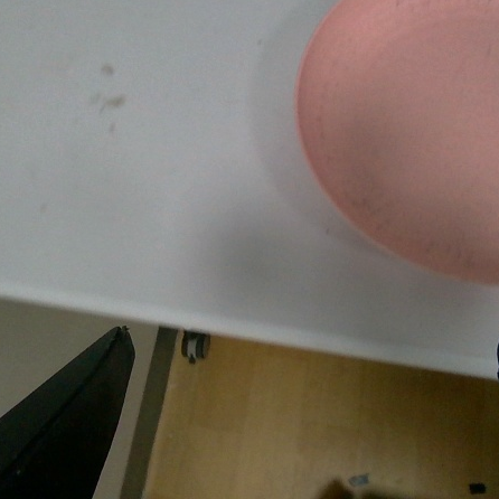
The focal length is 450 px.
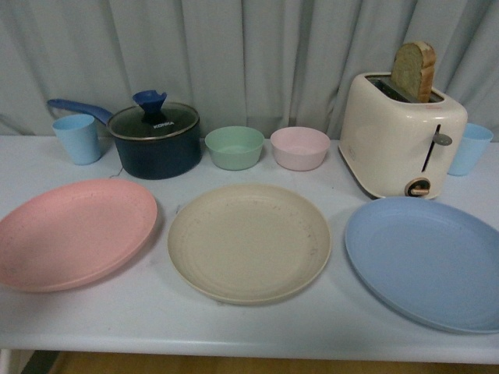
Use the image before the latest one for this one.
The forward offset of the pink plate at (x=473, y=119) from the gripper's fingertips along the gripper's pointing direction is 19.4 cm.
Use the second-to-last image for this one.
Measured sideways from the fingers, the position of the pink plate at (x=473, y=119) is 11.9 cm right.
